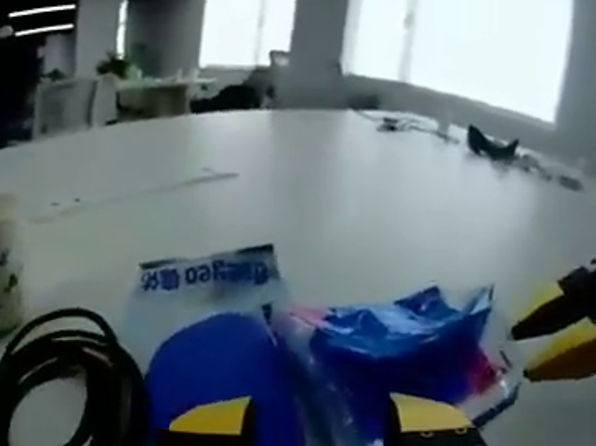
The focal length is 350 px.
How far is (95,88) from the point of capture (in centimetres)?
171.0

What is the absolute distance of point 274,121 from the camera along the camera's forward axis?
96.5 centimetres

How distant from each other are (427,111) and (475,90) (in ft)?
1.295

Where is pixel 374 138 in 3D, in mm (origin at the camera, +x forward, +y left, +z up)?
(894, -199, 224)

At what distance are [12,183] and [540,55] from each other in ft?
8.216

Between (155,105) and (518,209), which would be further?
(155,105)

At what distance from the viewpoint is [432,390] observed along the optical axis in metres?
0.167

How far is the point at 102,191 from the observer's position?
0.409 metres

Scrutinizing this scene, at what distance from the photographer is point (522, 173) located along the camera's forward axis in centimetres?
83.1

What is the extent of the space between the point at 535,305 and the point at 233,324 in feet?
0.629

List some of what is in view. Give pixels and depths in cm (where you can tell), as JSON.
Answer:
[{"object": "white table", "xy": [376, 193], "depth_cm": 48.9}, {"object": "flat white-and-blue bag", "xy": [218, 342], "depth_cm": 18.8}, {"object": "shiny blue snack pack", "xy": [409, 342], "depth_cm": 16.5}, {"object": "long white power strip", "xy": [135, 189], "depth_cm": 42.3}, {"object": "black cable coil", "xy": [55, 405]}]

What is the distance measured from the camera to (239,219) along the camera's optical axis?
36.7 cm

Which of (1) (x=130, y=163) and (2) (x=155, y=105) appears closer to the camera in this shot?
(1) (x=130, y=163)

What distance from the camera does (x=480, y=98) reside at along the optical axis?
200.9 centimetres

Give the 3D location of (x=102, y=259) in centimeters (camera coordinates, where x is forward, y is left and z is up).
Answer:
(27.1, 17.0, -2.9)

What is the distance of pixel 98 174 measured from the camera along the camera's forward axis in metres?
0.469

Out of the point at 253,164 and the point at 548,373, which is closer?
the point at 548,373

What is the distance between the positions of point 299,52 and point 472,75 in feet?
5.135
